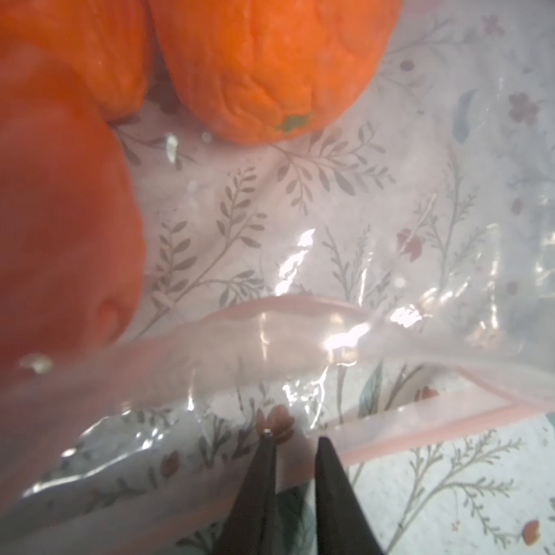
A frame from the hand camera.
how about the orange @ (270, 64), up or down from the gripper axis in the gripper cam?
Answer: up
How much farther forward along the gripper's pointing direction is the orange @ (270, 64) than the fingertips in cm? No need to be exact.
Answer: roughly 3 cm
